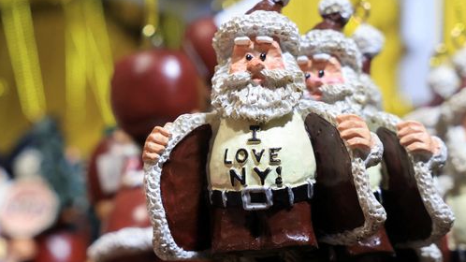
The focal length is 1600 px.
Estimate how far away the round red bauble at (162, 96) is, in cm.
58.7
